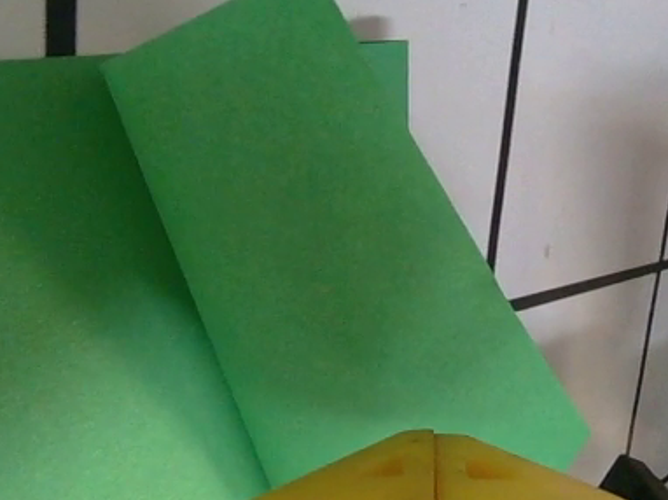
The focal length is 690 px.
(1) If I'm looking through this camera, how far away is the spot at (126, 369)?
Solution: about 4.3 inches
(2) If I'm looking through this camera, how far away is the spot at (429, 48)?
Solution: about 5.4 inches
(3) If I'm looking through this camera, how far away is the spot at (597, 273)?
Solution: about 8.0 inches
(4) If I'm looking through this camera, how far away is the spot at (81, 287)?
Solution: about 4.0 inches
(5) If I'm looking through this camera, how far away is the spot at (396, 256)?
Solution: about 3.3 inches
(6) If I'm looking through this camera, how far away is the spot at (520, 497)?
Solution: about 2.8 inches
